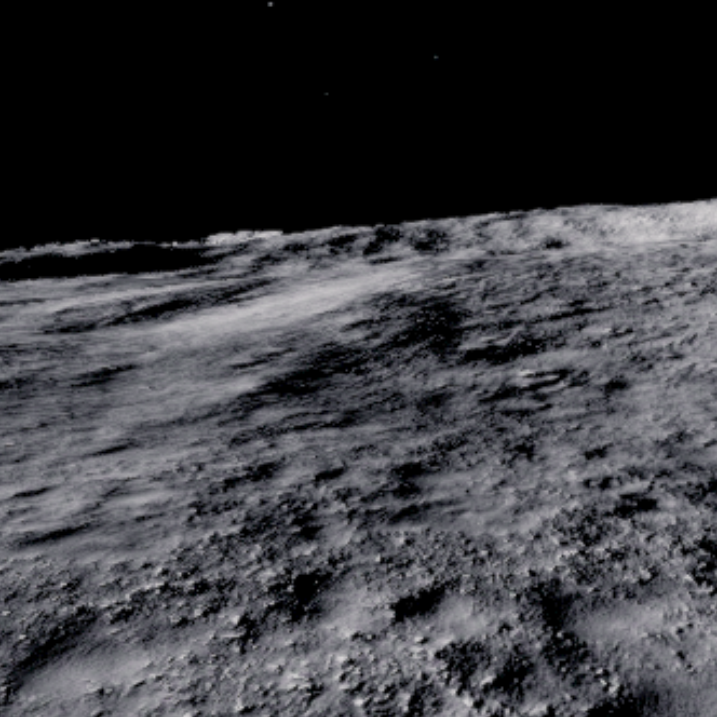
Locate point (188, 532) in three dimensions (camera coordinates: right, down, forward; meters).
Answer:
(-1.94, 1.94, 7.82)

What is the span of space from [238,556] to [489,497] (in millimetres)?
3513

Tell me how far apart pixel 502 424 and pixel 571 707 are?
857 centimetres

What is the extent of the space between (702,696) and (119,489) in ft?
23.3

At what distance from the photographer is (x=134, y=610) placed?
5.98 meters

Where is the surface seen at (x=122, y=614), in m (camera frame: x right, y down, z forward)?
(-2.03, 2.16, 5.90)

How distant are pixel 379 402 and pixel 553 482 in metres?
5.96

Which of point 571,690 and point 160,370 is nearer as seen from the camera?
point 571,690

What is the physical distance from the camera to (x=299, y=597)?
6.29 metres

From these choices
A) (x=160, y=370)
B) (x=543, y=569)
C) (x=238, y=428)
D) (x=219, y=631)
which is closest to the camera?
(x=219, y=631)

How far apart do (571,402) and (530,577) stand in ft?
27.8

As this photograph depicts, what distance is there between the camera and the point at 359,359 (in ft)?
65.5

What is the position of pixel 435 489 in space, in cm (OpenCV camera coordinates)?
(98, 172, 952)

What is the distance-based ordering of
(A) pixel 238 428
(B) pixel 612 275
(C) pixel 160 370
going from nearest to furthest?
(A) pixel 238 428 → (C) pixel 160 370 → (B) pixel 612 275

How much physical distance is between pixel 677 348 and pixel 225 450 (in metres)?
13.3

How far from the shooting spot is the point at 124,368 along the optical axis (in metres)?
20.0

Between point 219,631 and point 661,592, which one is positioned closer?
point 219,631

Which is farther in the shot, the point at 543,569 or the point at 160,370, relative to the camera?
the point at 160,370

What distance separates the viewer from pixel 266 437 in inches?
496

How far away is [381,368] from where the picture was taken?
18806mm

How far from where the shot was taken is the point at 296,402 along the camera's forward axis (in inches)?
601

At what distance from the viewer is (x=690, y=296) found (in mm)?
26677

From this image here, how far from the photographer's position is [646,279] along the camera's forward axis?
31.2m
